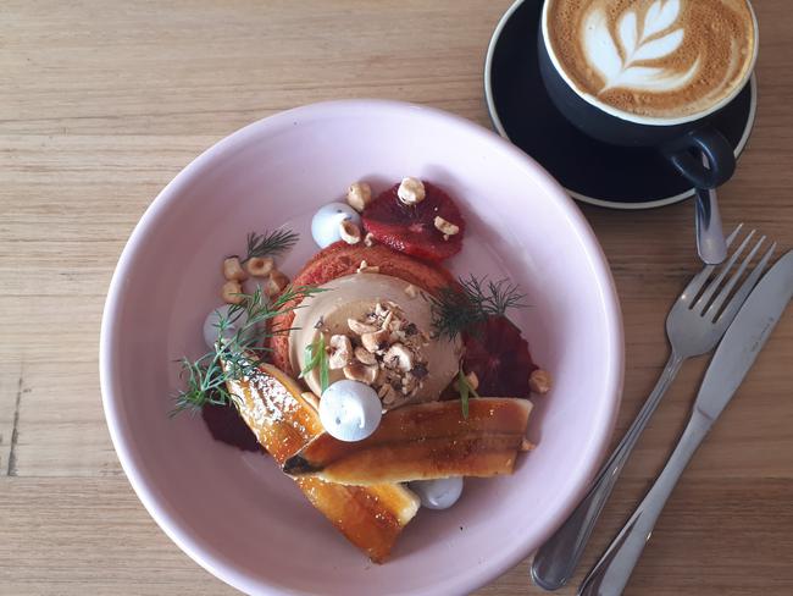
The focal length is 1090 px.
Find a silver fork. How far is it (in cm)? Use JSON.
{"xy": [686, 341], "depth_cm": 52.6}
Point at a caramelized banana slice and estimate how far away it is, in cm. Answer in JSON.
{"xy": [422, 443], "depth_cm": 48.9}
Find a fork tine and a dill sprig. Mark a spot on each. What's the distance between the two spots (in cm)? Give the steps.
Fork tine: at (732, 282), depth ~ 53.2 cm
Dill sprig: at (234, 348), depth ~ 49.8 cm
Gap in the image plane ~ 23.9 cm
Depth gap = 53.2 - 49.8 = 3.4 cm
Distance = sqrt(gap in the image plane**2 + depth gap**2) = sqrt(23.9**2 + 3.4**2) = 24.1 cm
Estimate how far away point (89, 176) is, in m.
0.555
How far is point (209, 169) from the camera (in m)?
0.508
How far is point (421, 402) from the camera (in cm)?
50.7
